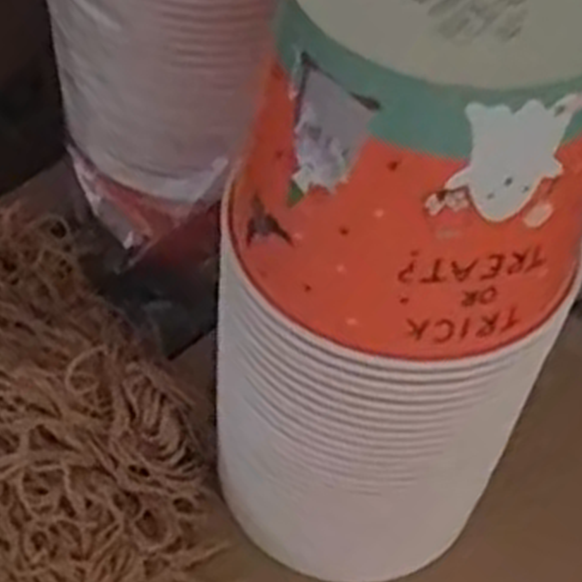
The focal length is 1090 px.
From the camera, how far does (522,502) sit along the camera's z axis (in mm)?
654

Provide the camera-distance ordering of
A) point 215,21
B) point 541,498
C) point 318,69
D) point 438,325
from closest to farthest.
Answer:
1. point 318,69
2. point 438,325
3. point 215,21
4. point 541,498

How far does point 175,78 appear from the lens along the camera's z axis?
554 mm

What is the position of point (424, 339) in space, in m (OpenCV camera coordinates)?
(0.054, 0.020, 0.443)

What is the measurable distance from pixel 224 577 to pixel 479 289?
28.4cm

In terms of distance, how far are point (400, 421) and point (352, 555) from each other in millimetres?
97

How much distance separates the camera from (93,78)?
58.3 centimetres

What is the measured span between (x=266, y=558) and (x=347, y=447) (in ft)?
0.342

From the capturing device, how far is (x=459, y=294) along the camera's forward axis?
0.427 m

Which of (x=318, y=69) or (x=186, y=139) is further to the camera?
(x=186, y=139)

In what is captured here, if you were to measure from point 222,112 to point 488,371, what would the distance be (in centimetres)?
19.2

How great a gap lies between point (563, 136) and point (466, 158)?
1.42 inches

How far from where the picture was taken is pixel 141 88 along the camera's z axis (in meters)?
0.569

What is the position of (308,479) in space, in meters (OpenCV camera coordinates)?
(0.009, 0.103, 0.590)

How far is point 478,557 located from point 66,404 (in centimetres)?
25.8

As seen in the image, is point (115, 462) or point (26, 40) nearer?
point (115, 462)

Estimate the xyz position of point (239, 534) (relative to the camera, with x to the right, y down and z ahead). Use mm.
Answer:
(-30, 144, 641)

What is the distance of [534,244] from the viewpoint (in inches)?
16.53

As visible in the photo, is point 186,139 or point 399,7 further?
point 186,139

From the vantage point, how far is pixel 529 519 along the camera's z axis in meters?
0.650

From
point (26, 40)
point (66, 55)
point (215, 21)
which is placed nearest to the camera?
point (215, 21)

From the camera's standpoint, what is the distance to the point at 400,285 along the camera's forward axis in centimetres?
42.1

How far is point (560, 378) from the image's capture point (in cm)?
67.2
